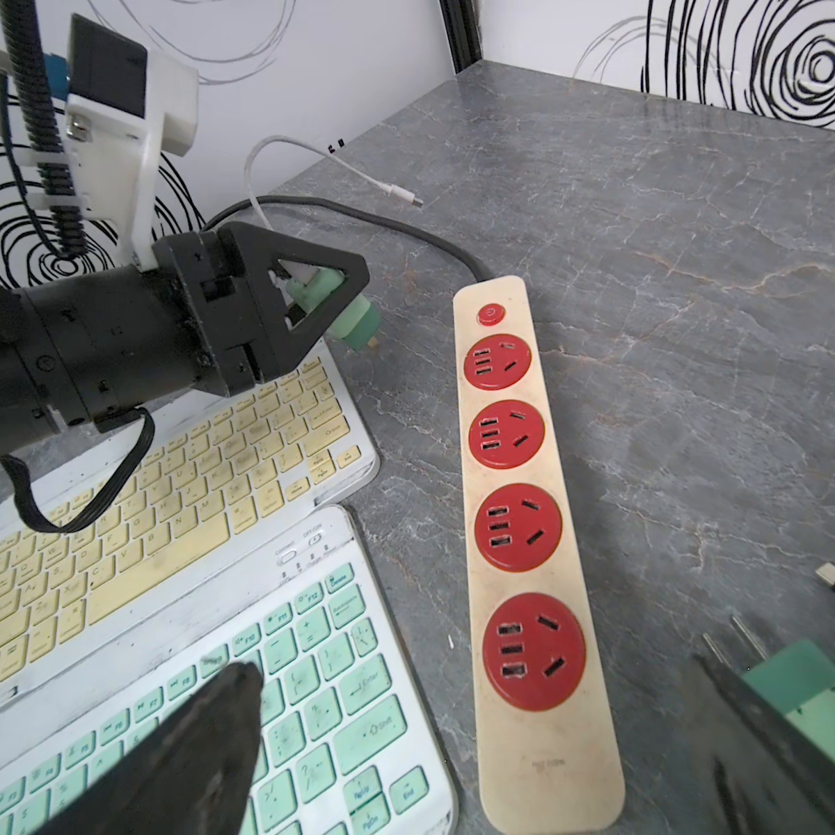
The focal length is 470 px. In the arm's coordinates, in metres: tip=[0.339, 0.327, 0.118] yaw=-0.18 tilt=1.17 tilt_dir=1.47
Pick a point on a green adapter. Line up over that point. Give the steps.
Green adapter: at (349, 323)
Spot straight below the gripper: (520, 742)
Error right in the picture ≈ -0.087 m
Error up in the picture ≈ 0.195 m
Picture right, in the arm's axes = (cos(yaw), sin(yaw)) = (cos(-0.18), sin(-0.18)) = (0.984, -0.179)
Picture up, in the arm's axes = (-sin(yaw), cos(yaw)) = (0.179, 0.984)
Move = error right × picture right + error up × picture up = -0.087 × (0.984, -0.179) + 0.195 × (0.179, 0.984) = (-0.051, 0.207) m
New position = tip + move = (0.339, 0.327) + (-0.051, 0.207) = (0.288, 0.534) m
Distance to move = √((-0.051)² + 0.207²) = 0.213 m
Lined up before the move (within 0.02 m)? 0.213 ≥ 0.02, so no
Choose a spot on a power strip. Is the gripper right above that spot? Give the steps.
Power strip: at (512, 461)
Spot straight below the gripper: (520, 742)
Error right in the picture ≈ 0.003 m
Error up in the picture ≈ 0.099 m
Picture right, in the arm's axes = (cos(yaw), sin(yaw)) = (cos(-0.18), sin(-0.18)) = (0.984, -0.179)
Picture up, in the arm's axes = (-sin(yaw), cos(yaw)) = (0.179, 0.984)
Move = error right × picture right + error up × picture up = 0.003 × (0.984, -0.179) + 0.099 × (0.179, 0.984) = (0.021, 0.097) m
New position = tip + move = (0.339, 0.327) + (0.021, 0.097) = (0.360, 0.424) m
Distance to move = √(0.021² + 0.097²) = 0.099 m
Lined up (within 0.02 m)? 0.099 ≥ 0.02, so no
